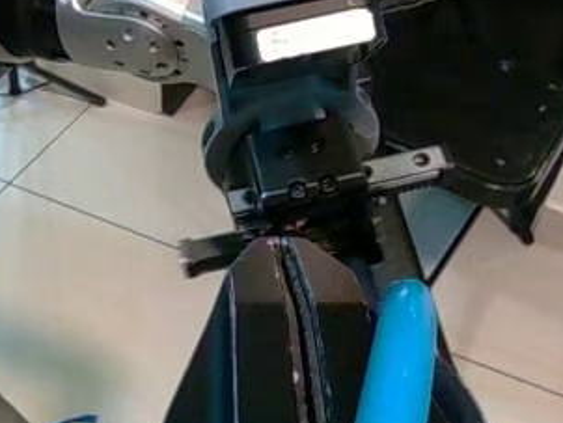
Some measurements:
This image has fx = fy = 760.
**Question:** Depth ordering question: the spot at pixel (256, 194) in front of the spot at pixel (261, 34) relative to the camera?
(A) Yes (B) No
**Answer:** B

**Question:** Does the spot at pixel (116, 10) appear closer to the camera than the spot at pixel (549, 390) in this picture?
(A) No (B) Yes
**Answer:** B

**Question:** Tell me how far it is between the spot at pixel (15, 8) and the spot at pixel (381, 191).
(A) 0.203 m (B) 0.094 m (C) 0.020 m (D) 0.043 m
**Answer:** A

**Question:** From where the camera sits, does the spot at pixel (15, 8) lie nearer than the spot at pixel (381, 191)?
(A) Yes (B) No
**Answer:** B

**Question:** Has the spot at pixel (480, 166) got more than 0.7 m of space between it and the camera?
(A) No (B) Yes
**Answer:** B

